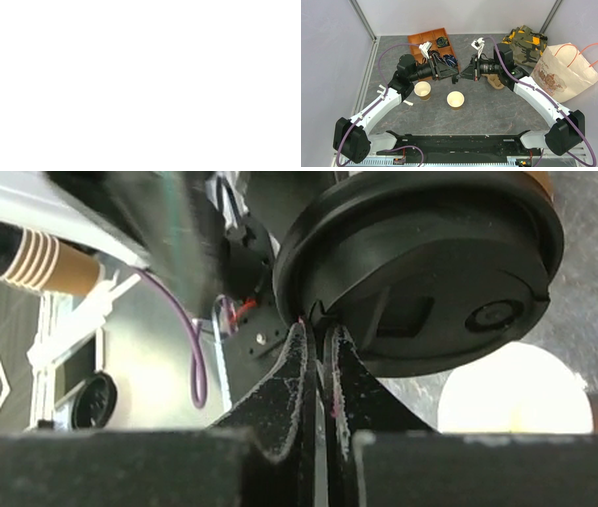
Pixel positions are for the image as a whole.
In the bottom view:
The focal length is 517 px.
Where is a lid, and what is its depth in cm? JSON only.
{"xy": [424, 266], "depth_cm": 13.2}
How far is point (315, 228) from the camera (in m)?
0.134
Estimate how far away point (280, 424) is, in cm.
8.0
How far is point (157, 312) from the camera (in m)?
0.731
